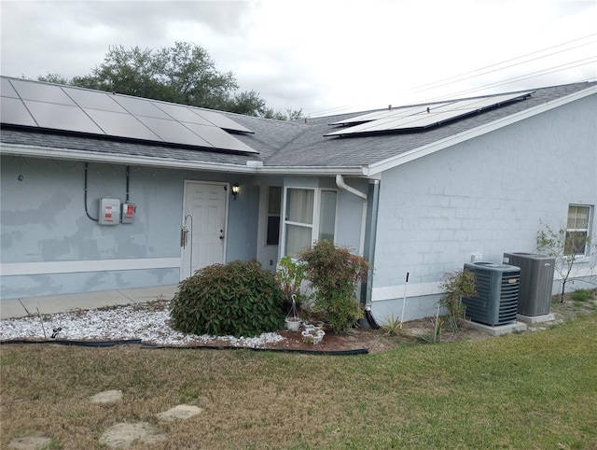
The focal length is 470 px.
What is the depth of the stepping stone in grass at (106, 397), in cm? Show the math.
Edges: (90, 399), (122, 395)
Real size ≈ 30.3 cm
Size in the image = √((122 − 90)² + (399 − 395)²) = 32 px
Depth = focal length × real size ÷ size in the image = 470 × 30.3 ÷ 32 = 445.0 cm
